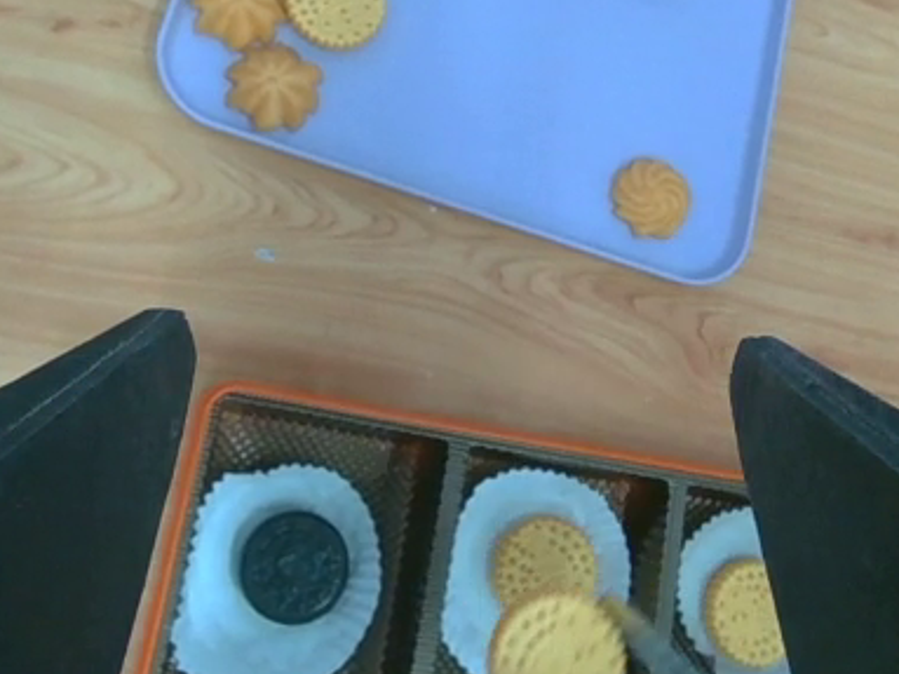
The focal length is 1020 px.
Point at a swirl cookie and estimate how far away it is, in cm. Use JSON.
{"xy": [646, 189], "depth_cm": 51.2}
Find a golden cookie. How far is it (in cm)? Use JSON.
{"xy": [557, 658], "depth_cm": 31.4}
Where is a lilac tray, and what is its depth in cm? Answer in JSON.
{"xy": [550, 66], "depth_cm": 51.8}
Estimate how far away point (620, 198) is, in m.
0.511
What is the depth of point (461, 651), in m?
0.431
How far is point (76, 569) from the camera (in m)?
0.107
